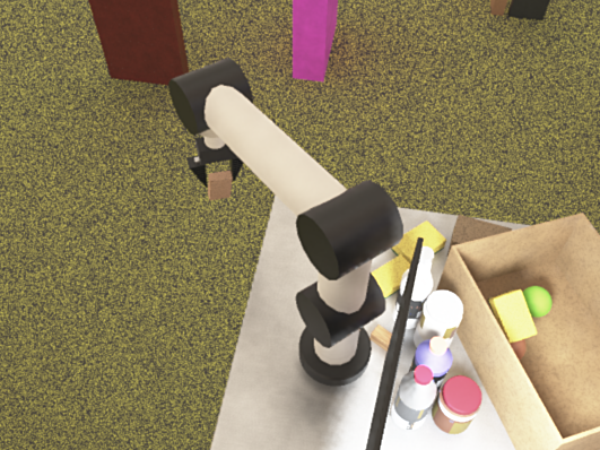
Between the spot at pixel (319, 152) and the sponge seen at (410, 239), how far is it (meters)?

1.45

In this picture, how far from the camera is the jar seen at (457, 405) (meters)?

1.05

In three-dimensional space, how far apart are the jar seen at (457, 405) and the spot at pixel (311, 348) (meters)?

0.30

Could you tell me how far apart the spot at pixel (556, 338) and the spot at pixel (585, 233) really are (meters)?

0.23

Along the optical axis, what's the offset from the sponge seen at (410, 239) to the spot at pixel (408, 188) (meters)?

1.26

